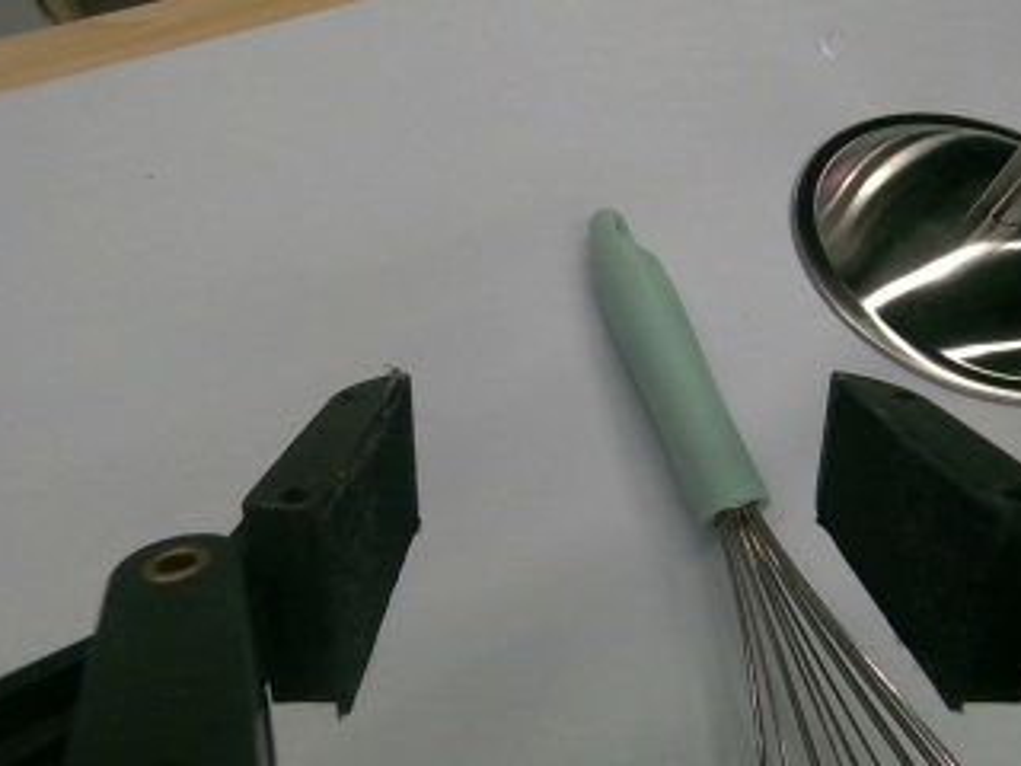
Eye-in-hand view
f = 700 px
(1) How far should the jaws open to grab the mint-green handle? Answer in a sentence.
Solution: I'd put it at 2.3 cm.
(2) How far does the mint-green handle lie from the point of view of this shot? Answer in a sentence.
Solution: The depth is 21.0 cm.
